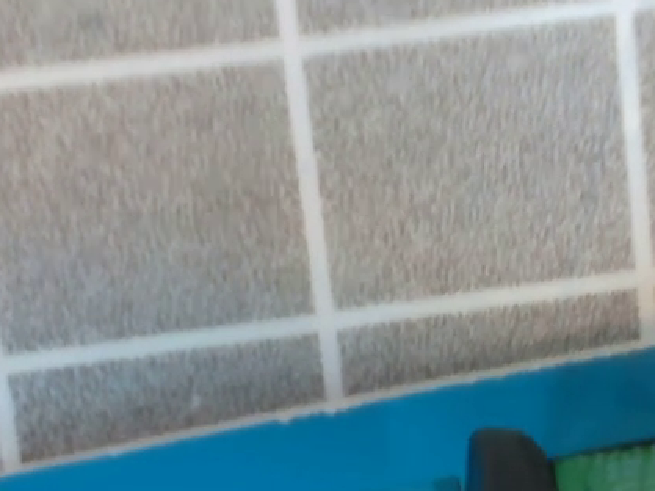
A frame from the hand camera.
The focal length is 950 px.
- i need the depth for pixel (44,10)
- 13.8 centimeters
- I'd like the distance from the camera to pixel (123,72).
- 13.8 centimeters
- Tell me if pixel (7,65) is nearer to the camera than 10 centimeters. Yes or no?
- No
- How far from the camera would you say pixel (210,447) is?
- 13.4 centimeters
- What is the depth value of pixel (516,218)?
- 14.1 centimeters
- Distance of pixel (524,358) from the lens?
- 14.1 centimeters
